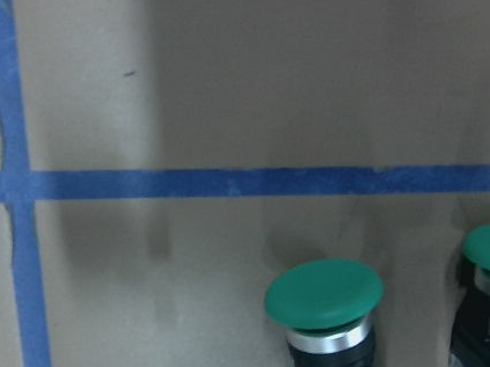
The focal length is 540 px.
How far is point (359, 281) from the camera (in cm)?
17.4
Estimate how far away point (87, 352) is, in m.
0.20
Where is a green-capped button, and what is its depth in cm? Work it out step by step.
Pixel: (323, 293)
Endpoints: (267, 294), (381, 294)
Span in the image = 381 - 267 = 114 px
Physical span ≈ 3.7 cm
Depth = focal length × physical span / span in the image = 540 × 3.7 / 114 = 17.5 cm
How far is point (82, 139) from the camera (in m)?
0.18
